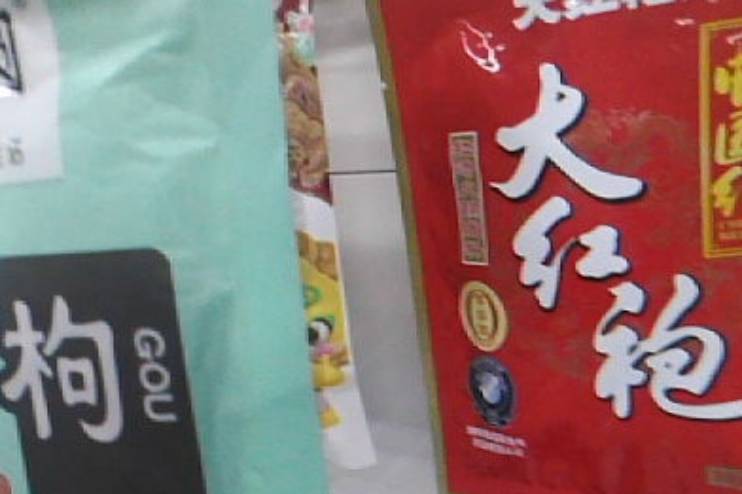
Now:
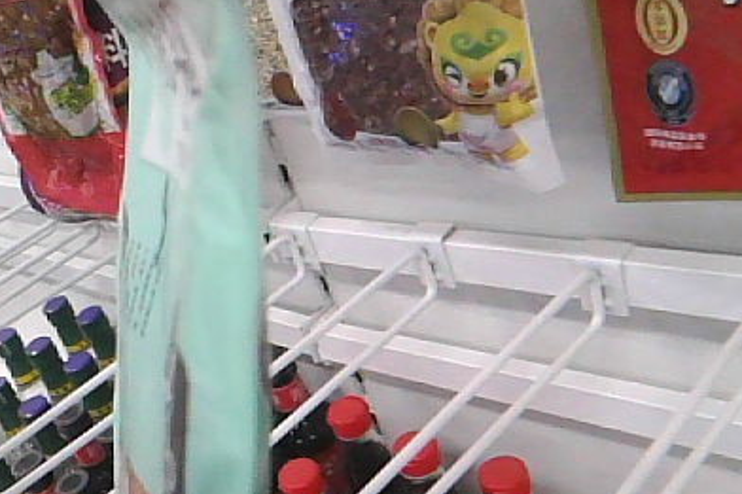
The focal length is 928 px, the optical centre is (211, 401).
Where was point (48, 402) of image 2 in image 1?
out of view
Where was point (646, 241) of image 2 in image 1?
out of view
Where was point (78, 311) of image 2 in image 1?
out of view
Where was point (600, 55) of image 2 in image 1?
[426, 342]
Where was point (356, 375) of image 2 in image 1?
out of view
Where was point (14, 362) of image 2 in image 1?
out of view
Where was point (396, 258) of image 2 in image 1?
out of view
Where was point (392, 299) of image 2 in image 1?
out of view
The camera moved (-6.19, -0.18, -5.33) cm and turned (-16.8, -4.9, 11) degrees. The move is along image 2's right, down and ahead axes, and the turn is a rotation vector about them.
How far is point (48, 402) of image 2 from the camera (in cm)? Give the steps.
In image 1: out of view, so can't triangulate
Depth by eye ≈ 92.1 cm
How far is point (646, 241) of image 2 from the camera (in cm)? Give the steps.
In image 1: out of view, so can't triangulate
Depth by eye ≈ 48.0 cm
